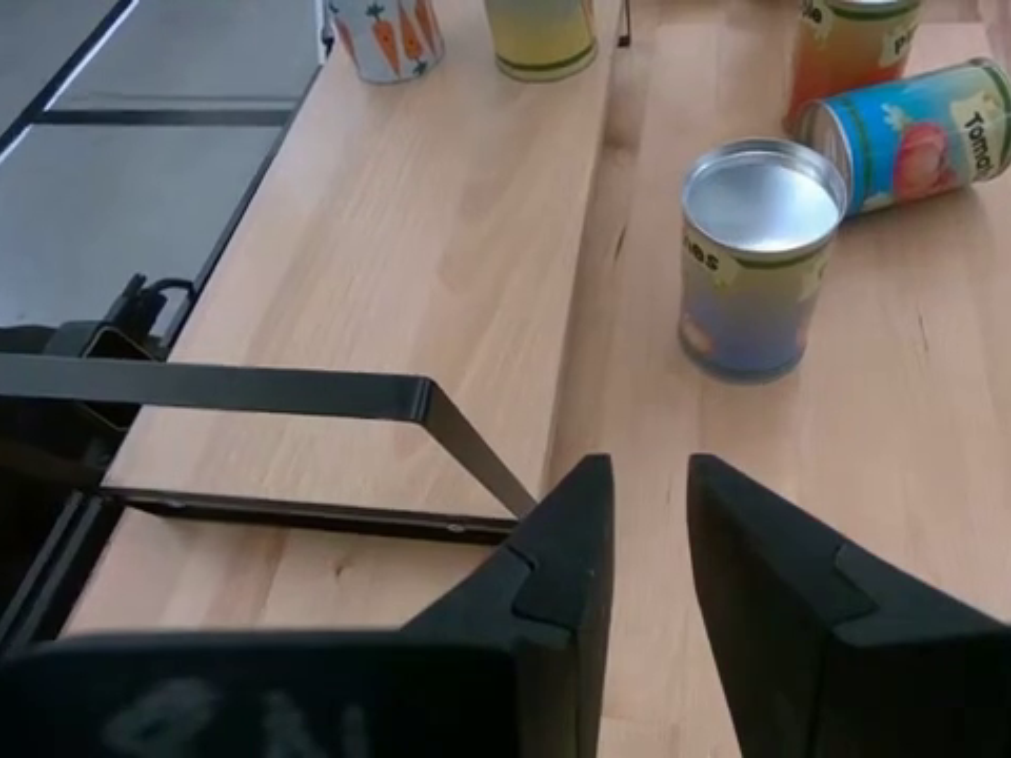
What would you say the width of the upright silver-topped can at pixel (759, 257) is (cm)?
To grasp the upright silver-topped can at pixel (759, 257), the gripper must open about 6.0cm.
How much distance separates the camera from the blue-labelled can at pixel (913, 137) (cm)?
The estimated depth of the blue-labelled can at pixel (913, 137) from the camera is 35.0cm.
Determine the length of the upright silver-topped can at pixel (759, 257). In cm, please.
The length of the upright silver-topped can at pixel (759, 257) is about 11.3cm.
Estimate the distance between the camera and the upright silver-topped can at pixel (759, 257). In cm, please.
The picture puts the upright silver-topped can at pixel (759, 257) at a depth of 27.0cm.
